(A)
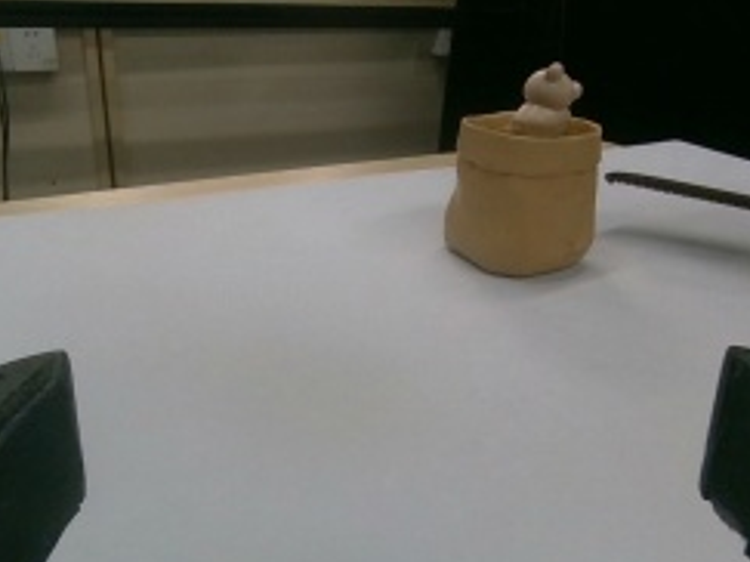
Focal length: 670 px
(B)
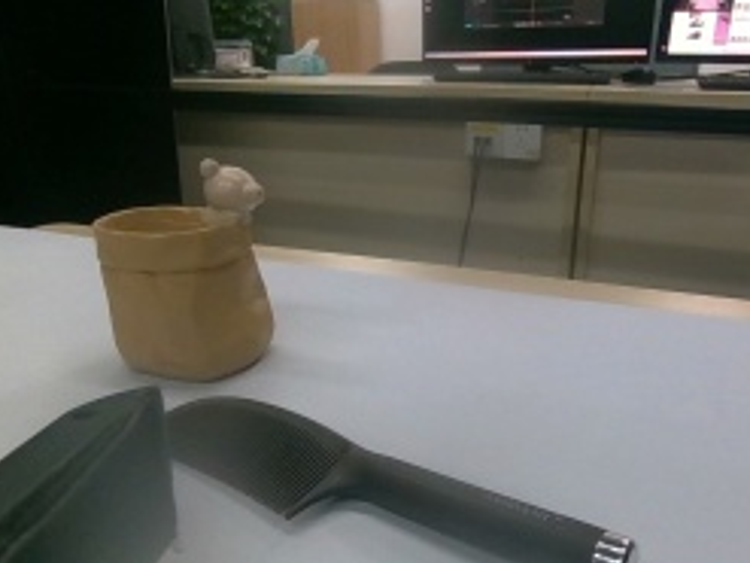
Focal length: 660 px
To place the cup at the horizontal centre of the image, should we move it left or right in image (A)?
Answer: Left
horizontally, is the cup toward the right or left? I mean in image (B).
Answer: Left
